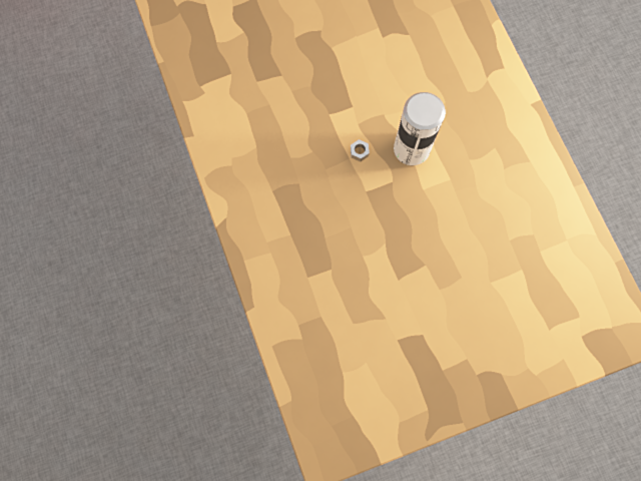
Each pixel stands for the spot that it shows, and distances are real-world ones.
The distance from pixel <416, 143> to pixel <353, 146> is 11.1 cm.
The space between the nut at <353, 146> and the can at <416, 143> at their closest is 3.7 cm.
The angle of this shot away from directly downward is 14 deg.
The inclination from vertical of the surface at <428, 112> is 90 deg.
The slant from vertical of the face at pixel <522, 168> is 90 deg.
